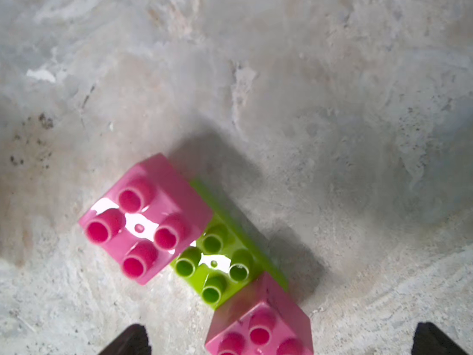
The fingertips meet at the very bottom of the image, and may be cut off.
1. Compute the displacement from the fingertips to the pink brick near (x=150, y=215) in the end-effector frame. Roughly is fine.
0.04 meters left / 0.03 meters up / 0.02 meters forward.
2. Estimate the distance from the fingertips to the lime green brick near (x=224, y=261). Roughly is fine.
0.04 meters.
